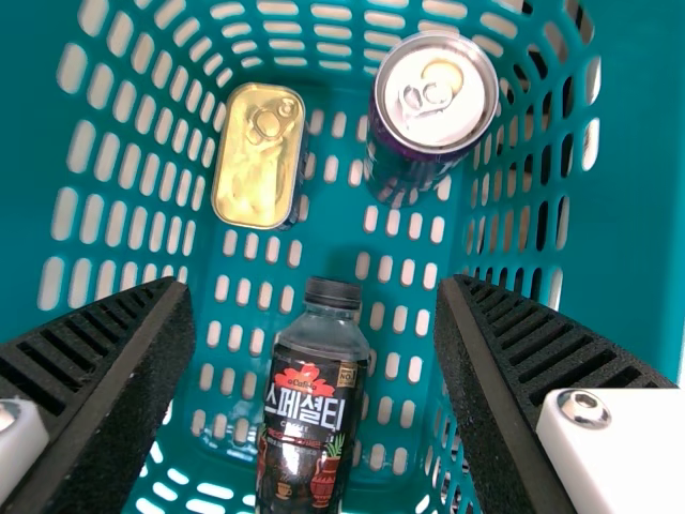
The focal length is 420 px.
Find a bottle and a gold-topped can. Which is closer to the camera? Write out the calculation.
Bottle: pixel (319, 364), depth ~ 26.4 cm
Gold-topped can: pixel (262, 150), depth ~ 29.1 cm
Comparison: 26.4 < 29.1
Closer to the camera: bottle
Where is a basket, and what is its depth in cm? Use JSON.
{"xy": [118, 86], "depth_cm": 22.1}
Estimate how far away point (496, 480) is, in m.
0.073
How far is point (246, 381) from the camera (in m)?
0.336
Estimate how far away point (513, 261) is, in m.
0.232
